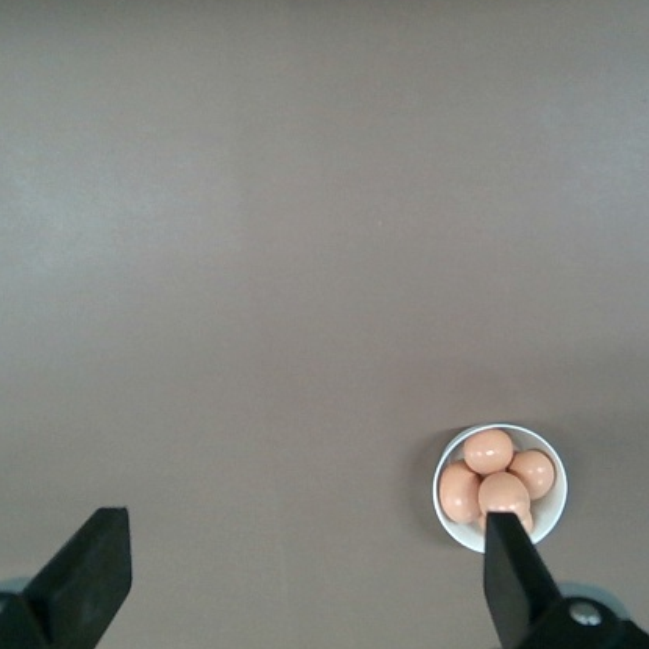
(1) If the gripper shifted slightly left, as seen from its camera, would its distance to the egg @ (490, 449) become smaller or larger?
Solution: larger
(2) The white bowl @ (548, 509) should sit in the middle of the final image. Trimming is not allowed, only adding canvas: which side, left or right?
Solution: right
